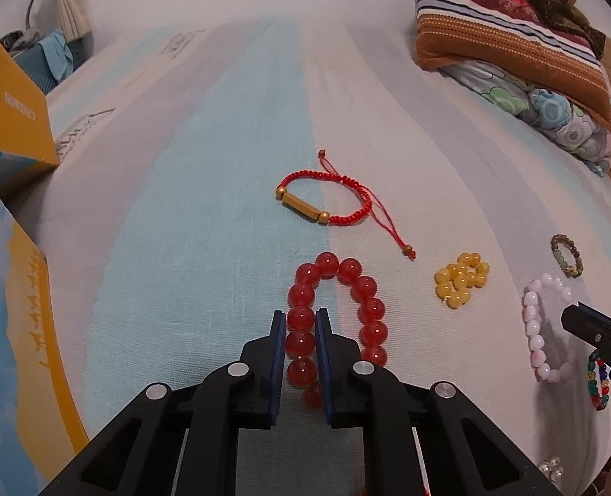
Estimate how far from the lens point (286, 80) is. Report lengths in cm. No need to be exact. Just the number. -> 37
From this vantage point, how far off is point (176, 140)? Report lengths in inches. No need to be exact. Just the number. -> 9
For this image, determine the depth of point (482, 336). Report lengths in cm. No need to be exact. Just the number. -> 14
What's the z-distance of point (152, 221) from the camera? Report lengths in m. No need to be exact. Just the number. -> 0.17
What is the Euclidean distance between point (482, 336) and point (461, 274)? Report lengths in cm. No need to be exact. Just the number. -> 4
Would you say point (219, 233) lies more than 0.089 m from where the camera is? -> Yes.
